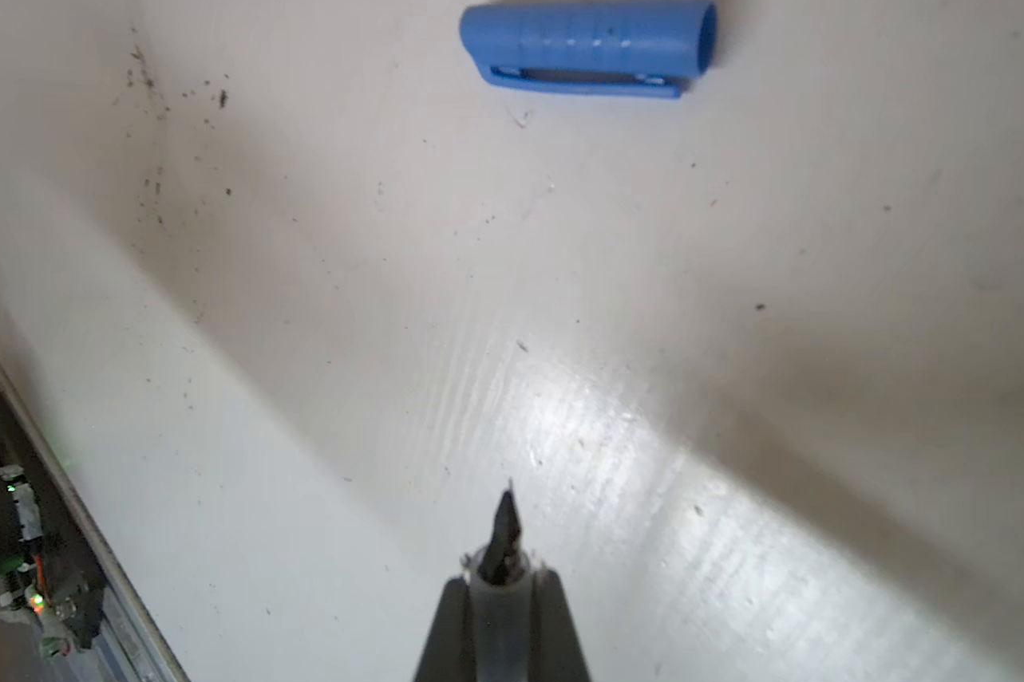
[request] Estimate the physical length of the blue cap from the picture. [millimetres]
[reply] About 56 mm
